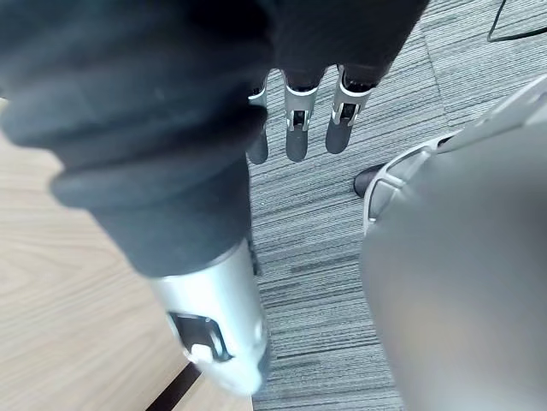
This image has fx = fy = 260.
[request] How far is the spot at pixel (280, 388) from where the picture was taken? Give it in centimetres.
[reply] Roughly 62.3 centimetres.
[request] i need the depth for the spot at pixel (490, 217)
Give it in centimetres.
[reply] Looks like 11.5 centimetres.
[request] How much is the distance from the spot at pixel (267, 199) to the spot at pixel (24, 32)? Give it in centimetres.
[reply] My estimate is 57.4 centimetres.
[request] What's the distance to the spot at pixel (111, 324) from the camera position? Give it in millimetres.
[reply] That's 352 millimetres.
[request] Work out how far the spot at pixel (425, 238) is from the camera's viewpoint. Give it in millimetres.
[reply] 147 millimetres.
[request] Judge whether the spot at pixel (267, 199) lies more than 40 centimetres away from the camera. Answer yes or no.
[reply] Yes.
